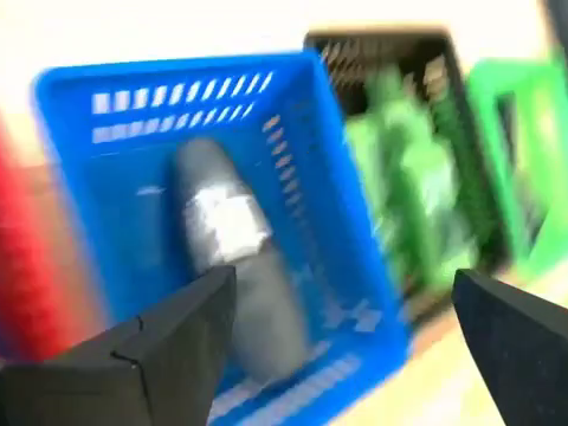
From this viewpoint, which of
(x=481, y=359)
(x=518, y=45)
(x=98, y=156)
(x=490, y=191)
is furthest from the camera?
(x=518, y=45)

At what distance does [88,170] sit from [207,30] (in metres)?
0.101

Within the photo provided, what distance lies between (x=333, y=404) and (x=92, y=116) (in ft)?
0.486

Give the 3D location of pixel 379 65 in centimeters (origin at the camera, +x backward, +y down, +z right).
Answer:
(-22.9, -8.9, 5.8)

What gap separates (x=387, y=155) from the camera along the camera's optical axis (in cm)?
21.4

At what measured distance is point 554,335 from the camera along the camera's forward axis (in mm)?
65

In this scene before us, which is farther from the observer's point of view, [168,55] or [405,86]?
[405,86]

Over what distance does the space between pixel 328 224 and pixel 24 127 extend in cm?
13.6

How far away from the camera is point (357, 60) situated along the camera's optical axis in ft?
0.699

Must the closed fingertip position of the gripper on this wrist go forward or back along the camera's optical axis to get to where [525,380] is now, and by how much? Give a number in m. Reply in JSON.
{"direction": "back", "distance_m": 0.036}

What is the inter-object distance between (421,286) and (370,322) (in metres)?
0.050

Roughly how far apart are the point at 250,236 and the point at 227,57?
0.072m

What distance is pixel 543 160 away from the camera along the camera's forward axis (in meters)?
0.306

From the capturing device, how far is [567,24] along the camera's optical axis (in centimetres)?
40.9

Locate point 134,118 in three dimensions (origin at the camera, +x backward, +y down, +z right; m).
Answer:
(-0.160, -0.038, -0.060)

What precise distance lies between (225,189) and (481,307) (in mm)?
114

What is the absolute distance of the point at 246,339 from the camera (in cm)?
15.9

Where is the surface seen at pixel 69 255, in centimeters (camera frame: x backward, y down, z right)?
(-16.7, 1.8, -9.0)

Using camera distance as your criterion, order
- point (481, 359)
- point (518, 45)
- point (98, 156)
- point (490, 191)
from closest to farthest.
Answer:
point (481, 359)
point (98, 156)
point (490, 191)
point (518, 45)

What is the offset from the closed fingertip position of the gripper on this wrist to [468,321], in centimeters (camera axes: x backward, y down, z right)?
(1.3, 0.8, 2.9)

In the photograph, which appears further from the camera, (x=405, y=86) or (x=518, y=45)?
(x=518, y=45)

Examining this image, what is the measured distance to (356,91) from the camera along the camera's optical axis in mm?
246

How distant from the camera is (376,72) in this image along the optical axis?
0.235 metres

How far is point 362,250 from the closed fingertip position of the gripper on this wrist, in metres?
0.068

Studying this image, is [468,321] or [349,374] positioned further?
[349,374]

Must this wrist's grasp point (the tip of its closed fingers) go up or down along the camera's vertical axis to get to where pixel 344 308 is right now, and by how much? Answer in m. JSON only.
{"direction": "down", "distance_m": 0.028}

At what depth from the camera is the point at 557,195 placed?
11.81 inches
